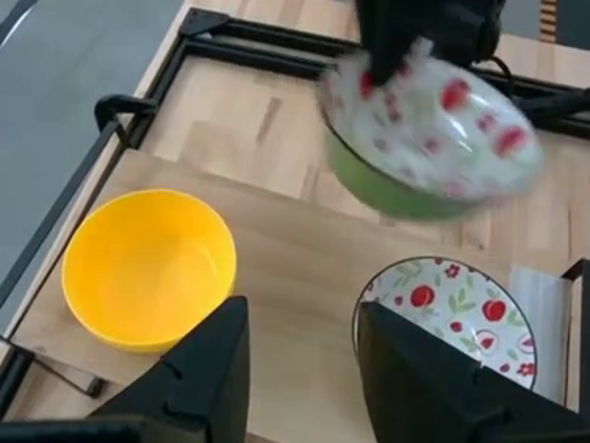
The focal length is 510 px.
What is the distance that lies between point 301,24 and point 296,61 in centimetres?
10.3

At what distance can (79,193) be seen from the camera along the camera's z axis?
426 millimetres

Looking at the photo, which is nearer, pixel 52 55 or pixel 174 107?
pixel 174 107

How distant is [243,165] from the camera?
0.659 meters

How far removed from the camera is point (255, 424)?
1.210 ft

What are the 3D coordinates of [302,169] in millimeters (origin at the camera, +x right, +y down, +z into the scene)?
(9, -67, 663)

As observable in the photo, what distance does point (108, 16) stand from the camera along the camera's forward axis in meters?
1.936

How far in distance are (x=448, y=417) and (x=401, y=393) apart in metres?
0.015

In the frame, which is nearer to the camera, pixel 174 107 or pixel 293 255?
pixel 293 255

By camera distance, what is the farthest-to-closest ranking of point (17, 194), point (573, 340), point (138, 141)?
1. point (17, 194)
2. point (138, 141)
3. point (573, 340)

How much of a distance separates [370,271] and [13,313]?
29.0 centimetres

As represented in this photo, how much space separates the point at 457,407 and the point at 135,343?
1.009 ft

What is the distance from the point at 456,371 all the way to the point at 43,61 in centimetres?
203.6

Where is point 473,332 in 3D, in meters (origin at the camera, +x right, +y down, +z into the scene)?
(0.128, 0.080, 0.371)

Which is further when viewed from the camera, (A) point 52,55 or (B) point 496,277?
(A) point 52,55

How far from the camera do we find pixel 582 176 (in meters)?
0.709

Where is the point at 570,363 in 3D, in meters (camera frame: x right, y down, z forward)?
(0.222, 0.115, 0.418)

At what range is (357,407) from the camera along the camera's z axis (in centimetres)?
38.4

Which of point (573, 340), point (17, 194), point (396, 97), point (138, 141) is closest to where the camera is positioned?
point (396, 97)

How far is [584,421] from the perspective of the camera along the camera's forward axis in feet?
0.202

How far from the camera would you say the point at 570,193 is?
0.690 metres

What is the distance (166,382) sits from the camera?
6.7cm

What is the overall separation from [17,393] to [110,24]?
176.5cm
